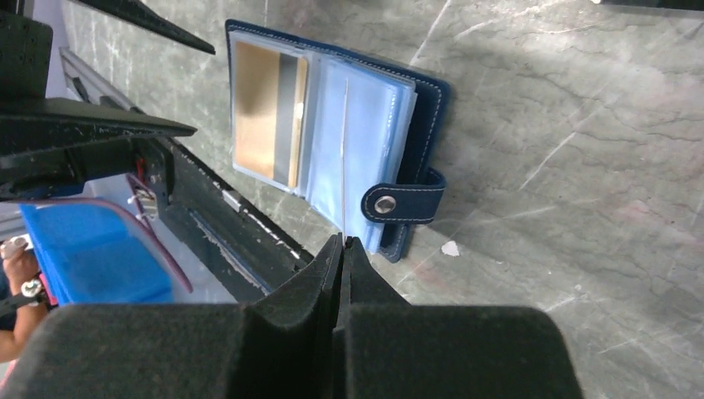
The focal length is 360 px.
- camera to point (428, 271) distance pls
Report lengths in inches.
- Around 7.9in
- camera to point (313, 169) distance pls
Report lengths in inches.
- Around 9.0in
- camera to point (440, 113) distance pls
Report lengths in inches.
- Around 6.5in
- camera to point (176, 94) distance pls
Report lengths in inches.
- Around 13.9in
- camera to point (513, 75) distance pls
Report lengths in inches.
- Around 5.7in
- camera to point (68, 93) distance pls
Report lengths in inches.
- Around 24.3in
